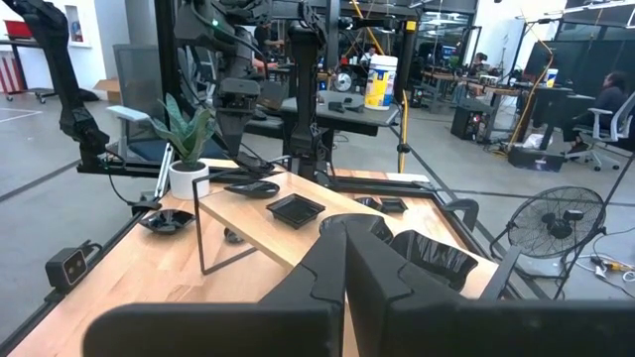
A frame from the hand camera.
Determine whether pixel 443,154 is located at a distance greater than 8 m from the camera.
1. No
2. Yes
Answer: 1
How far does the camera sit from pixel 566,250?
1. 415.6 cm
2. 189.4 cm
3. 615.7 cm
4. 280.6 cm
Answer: 2
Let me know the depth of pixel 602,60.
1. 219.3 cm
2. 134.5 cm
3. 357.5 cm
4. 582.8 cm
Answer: 3
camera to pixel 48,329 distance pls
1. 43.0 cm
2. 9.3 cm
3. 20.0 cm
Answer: 1
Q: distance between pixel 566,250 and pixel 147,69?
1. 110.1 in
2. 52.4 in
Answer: 1
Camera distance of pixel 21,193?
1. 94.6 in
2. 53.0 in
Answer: 1
